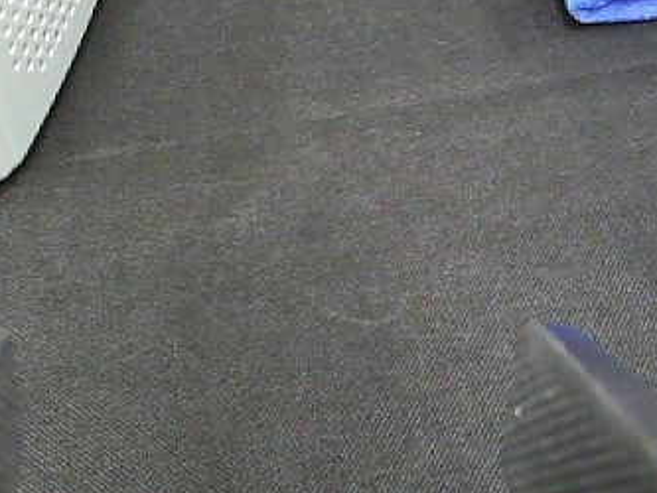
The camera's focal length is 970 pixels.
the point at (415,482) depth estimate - 37.8 cm.
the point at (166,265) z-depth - 42.8 cm.
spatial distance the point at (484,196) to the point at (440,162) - 2.7 cm.
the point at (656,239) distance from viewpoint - 44.4 cm.
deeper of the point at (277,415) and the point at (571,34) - The point at (571,34).
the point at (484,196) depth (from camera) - 45.5 cm.
